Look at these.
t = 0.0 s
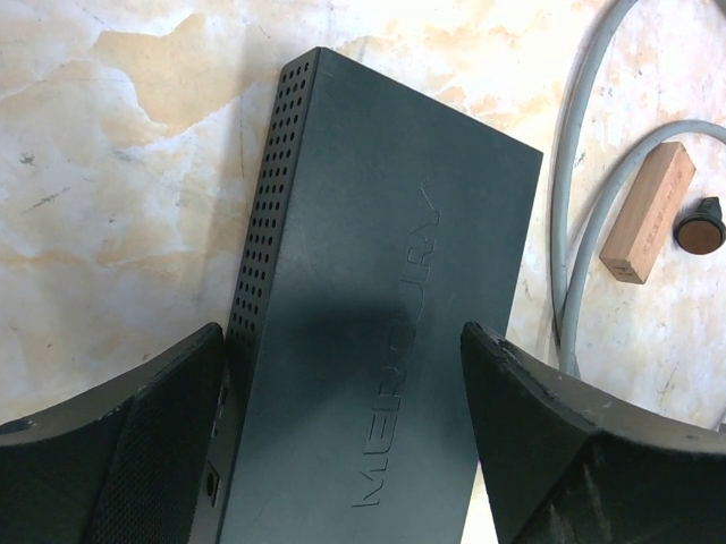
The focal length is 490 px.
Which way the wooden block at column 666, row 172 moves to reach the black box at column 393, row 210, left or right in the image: left.
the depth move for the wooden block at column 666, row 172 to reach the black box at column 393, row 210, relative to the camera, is closer
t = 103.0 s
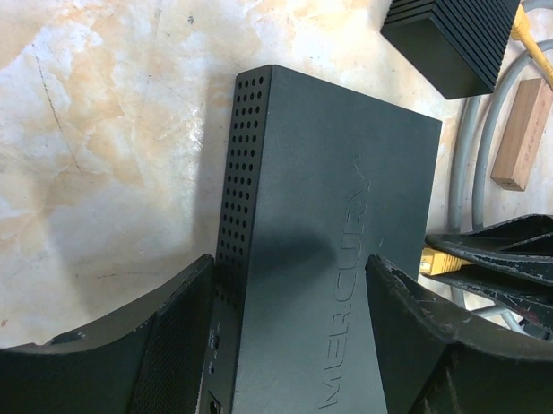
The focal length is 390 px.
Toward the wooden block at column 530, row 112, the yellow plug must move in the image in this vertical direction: up.
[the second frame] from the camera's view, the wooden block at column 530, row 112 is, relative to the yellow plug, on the right.
